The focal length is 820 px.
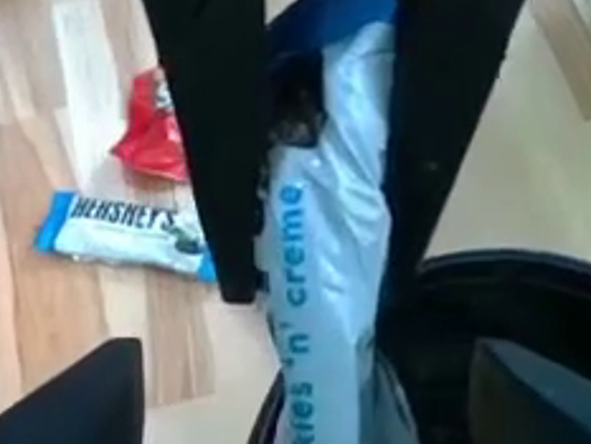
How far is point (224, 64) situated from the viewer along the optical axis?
86mm

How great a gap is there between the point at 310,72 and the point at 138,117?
33.3 centimetres

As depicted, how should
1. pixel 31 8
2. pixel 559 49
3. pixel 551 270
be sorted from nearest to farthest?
pixel 551 270
pixel 559 49
pixel 31 8

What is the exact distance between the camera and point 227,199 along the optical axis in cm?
9.5

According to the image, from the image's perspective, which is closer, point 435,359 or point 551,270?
point 551,270

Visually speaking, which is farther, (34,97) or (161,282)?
(34,97)

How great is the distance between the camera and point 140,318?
1.223 feet

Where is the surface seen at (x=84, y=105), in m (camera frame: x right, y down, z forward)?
(-0.110, -0.060, 0.425)

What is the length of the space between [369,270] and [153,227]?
0.297 metres

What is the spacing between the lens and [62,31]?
44.8 centimetres

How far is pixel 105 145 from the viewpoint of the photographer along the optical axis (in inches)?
16.31

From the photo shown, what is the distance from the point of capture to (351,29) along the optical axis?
90 millimetres

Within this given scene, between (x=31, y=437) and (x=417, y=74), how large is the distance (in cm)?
5.4

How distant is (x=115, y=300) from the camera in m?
0.377

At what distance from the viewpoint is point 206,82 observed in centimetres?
8.7

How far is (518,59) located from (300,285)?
1.170ft

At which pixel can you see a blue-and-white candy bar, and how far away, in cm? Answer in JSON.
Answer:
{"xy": [331, 305], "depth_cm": 9.0}

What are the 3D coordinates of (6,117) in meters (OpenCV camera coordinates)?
(-0.152, -0.054, 0.426)
